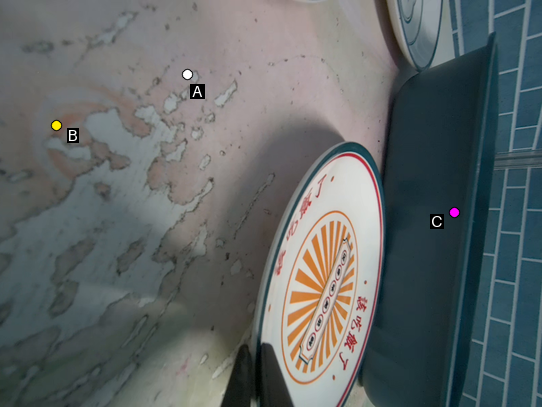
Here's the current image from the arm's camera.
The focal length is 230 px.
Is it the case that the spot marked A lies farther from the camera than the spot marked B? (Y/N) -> Y.
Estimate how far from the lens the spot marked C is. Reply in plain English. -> Roughly 18.9 cm from the viewpoint.
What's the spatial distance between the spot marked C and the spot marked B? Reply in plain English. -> It's about 24.2 cm.
